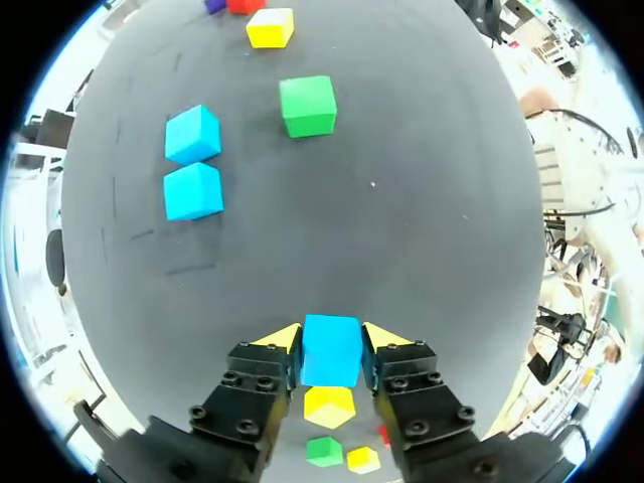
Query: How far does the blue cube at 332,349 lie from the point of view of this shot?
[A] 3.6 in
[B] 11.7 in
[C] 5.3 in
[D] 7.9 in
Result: A
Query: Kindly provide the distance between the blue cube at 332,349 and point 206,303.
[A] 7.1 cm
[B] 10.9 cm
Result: B
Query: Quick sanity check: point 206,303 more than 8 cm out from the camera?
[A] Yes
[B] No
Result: A
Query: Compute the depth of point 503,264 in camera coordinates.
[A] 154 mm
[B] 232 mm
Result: A
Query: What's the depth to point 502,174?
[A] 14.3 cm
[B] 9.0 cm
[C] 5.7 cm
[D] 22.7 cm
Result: A
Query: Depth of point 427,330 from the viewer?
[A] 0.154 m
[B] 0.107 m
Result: A
